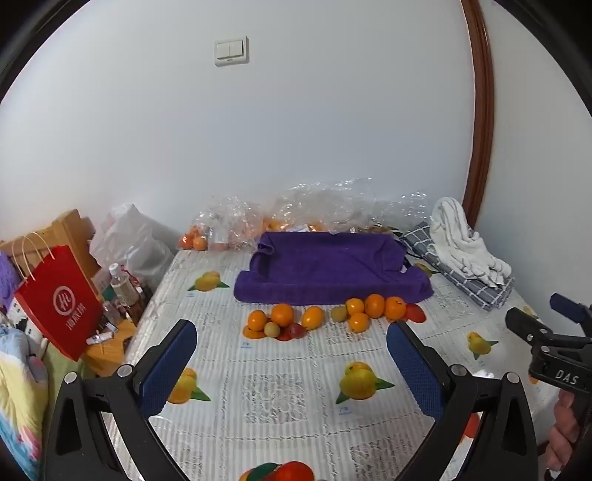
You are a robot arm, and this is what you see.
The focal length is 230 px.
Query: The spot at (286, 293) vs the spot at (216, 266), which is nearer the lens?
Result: the spot at (286, 293)
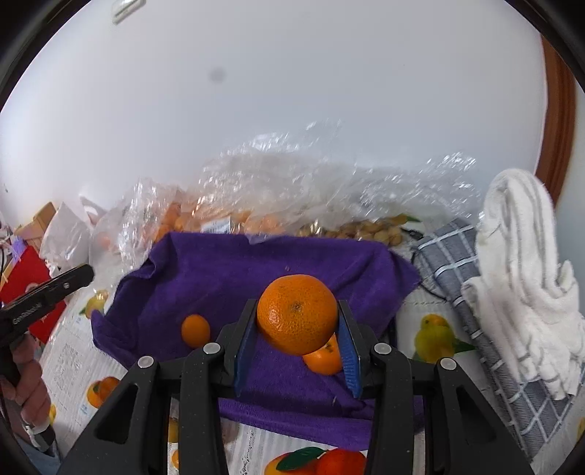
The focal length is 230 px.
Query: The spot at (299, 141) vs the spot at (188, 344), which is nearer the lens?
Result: the spot at (188, 344)
